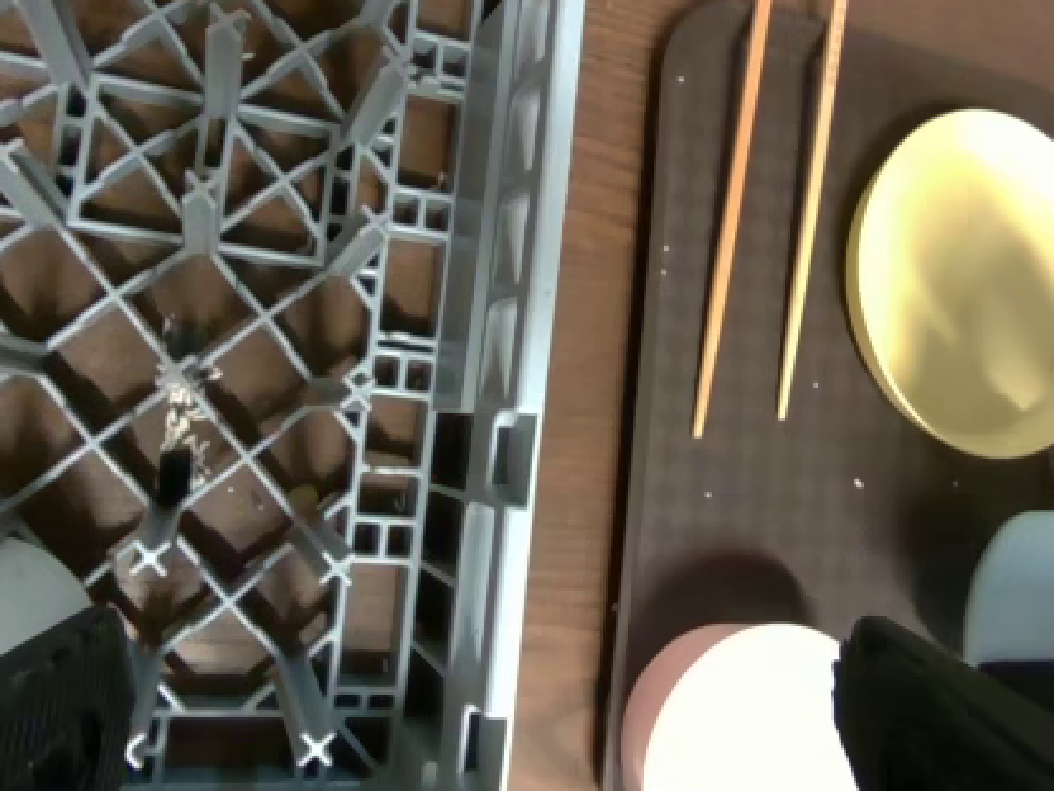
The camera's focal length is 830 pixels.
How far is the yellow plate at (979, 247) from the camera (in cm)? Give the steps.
Actual size ≈ 18.3 cm
Edges: (984, 112), (984, 455)
Size in pixels = 455 - 112 = 343 px
Depth = focal length · actual size / size in pixels = 830 · 18.3 / 343 = 44.3 cm
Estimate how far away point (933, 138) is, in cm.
42.8
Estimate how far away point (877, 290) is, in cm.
42.3
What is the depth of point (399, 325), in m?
0.34
